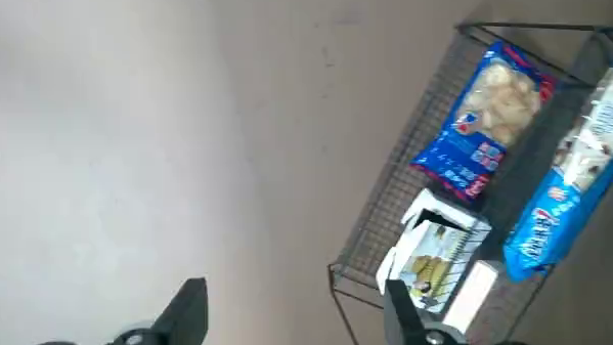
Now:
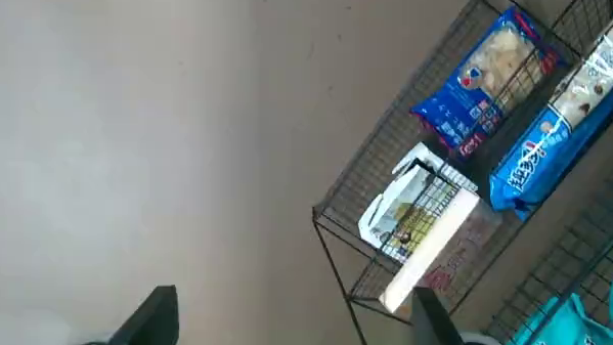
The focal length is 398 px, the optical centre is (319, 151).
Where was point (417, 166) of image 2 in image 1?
[426, 221]
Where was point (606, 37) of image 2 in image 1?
[606, 93]
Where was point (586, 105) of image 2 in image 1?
[595, 167]
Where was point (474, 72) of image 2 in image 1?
[470, 116]
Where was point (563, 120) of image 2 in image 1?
[572, 185]
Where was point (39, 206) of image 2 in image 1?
[58, 311]
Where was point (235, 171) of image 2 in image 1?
[245, 246]
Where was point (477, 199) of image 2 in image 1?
[495, 273]
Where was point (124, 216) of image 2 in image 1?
[143, 306]
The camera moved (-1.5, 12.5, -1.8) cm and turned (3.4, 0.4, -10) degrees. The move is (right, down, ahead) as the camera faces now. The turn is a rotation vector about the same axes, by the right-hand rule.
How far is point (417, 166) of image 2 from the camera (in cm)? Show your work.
In image 1: (426, 221)
Lens distortion: small
Corrected for the turn = (426, 221) rotated by (-3.4, -0.4, 10) degrees = (408, 263)
Disparity in y = 263 - 166 = 97 px
Pixels from centre = 263 - 151 = 112 px
Depth = (focal length * move down - pixels from centre * move ahead) / disparity = (398 * 12.5 - 112 * (-1.8)) / 97 = (4975 - (-201.6)) / 97 = 5176.6 / 97 = 53.4 cm
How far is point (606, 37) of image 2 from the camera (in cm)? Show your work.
In image 1: (606, 93)
Lens distortion: small
Corrected for the turn = (606, 93) rotated by (-3.4, -0.4, 10) degrees = (605, 167)
Disparity in y = 167 - 37 = 130 px
Pixels from centre = 167 - 151 = 16 px
Depth = (focal length * move down - pixels from centre * move ahead) / disparity = (398 * 12.5 - 16 * (-1.8)) / 130 = (4975 - (-28.8)) / 130 = 5003.8 / 130 = 38.5 cm
